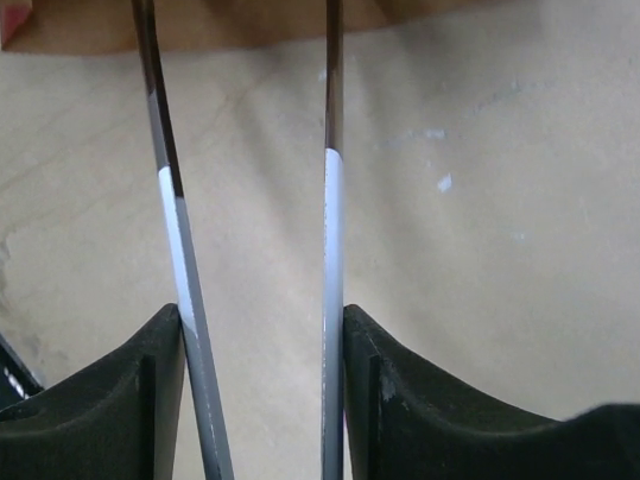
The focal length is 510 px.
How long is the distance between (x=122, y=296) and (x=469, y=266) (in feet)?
0.56

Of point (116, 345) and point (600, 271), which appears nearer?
point (600, 271)

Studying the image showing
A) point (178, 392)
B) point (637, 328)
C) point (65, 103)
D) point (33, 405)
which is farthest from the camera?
point (65, 103)

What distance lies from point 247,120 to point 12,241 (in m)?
0.15

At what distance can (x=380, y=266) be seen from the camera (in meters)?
0.24

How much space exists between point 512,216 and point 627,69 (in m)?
0.07

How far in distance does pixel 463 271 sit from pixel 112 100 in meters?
0.19

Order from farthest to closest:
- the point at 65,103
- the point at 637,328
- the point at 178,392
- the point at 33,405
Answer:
the point at 65,103, the point at 637,328, the point at 178,392, the point at 33,405

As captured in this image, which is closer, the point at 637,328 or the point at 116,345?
the point at 637,328

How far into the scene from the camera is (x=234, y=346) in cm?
25.0

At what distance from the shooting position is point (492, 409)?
3.03 inches

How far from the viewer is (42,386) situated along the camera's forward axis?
270mm

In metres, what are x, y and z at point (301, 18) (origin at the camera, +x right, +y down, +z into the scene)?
(-0.009, -0.098, 0.231)

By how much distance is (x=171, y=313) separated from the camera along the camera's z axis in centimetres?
12.8

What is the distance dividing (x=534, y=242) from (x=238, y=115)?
0.14 meters

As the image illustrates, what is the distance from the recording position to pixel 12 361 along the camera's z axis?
274mm

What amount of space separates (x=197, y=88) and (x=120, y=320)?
0.408 feet

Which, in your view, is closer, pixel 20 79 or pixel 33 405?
pixel 33 405

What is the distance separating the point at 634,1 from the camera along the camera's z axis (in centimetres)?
21.4

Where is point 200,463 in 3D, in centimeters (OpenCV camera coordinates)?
(-6.3, 11.7, 25.9)

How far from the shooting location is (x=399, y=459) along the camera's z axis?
0.08 m

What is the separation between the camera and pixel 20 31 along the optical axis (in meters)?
0.20

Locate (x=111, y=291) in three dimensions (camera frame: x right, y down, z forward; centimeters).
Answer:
(-11.0, 2.7, 25.8)
